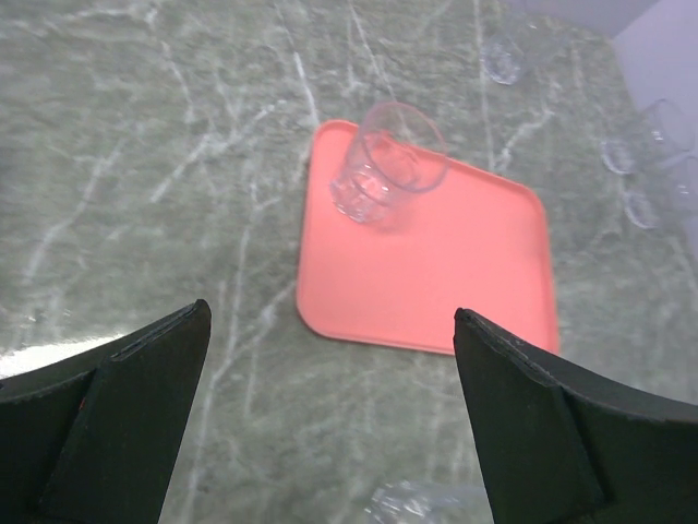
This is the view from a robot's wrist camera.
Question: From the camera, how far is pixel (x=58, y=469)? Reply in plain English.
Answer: I'd estimate 73 mm.

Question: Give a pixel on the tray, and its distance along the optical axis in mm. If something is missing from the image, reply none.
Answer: (x=436, y=284), 436 mm

